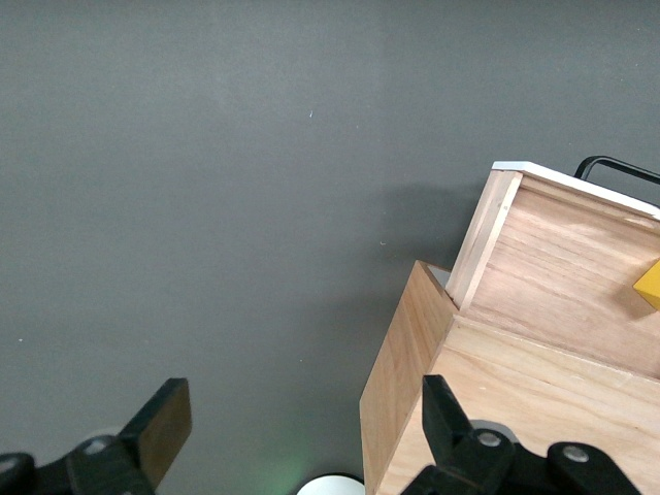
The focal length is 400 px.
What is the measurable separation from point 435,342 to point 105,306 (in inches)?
19.90

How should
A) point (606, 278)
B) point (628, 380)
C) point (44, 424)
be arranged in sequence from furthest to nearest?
point (44, 424) > point (606, 278) > point (628, 380)

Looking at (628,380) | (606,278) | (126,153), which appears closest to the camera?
(628,380)

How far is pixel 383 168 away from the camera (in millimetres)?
553

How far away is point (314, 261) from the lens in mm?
590

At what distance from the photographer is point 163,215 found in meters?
0.577

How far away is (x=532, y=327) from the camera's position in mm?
480

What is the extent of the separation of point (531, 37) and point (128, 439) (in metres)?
0.598

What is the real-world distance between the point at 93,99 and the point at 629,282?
2.347 feet

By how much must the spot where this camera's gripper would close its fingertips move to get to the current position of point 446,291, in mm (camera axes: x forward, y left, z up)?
(301, -142, 16)

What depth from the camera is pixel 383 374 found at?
0.565m

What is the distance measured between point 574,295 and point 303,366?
39.5 centimetres

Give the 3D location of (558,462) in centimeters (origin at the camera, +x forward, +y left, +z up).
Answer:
(9.5, -5.4, -5.1)

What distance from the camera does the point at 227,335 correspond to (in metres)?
0.626

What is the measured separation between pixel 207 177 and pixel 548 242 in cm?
44.5

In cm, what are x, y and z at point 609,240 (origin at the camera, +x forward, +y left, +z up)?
(44.6, -31.2, 1.3)

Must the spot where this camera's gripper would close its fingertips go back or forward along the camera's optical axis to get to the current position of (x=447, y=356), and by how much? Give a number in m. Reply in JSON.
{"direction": "forward", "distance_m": 0.227}

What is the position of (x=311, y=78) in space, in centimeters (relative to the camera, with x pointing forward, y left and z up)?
(52.4, 2.8, 22.8)

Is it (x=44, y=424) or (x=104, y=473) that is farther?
(x=44, y=424)

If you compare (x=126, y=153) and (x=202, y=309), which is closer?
(x=126, y=153)

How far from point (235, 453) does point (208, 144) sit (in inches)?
20.23

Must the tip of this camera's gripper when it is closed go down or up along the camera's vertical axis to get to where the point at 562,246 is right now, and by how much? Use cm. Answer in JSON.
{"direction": "up", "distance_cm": 6.8}

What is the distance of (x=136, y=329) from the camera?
62.7 cm

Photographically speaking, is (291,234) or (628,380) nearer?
(628,380)

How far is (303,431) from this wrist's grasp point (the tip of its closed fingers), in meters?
0.562

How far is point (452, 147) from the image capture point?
543mm

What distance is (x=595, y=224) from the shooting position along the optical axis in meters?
0.441
